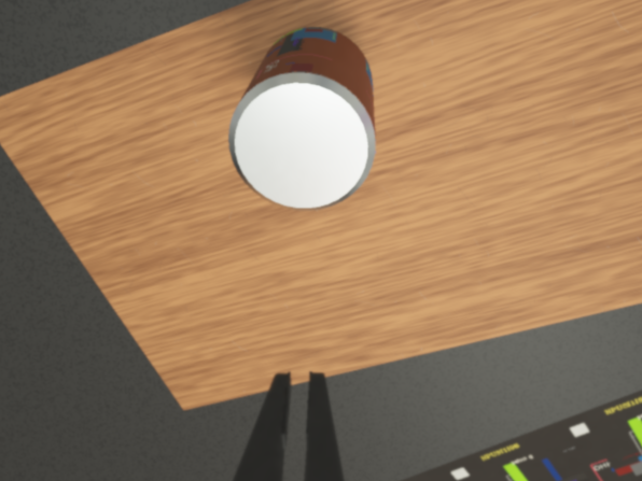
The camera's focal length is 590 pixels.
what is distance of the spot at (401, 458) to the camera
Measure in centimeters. 57.4 centimeters
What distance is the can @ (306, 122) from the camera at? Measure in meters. 0.284 meters
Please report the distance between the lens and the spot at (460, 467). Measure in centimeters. 157.7 centimeters
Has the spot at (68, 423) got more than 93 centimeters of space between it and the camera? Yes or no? no
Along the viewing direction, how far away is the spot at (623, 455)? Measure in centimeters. 151.7 centimeters
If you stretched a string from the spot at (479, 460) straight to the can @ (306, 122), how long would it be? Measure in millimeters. 1490 millimeters
